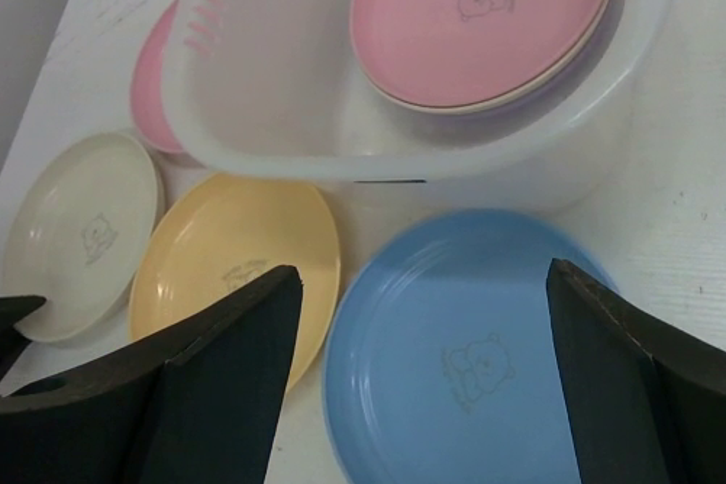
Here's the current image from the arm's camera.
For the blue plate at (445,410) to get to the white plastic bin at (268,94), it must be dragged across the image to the left.
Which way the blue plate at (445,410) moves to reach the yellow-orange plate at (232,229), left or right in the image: left.
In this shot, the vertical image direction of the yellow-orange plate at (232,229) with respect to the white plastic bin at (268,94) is down.
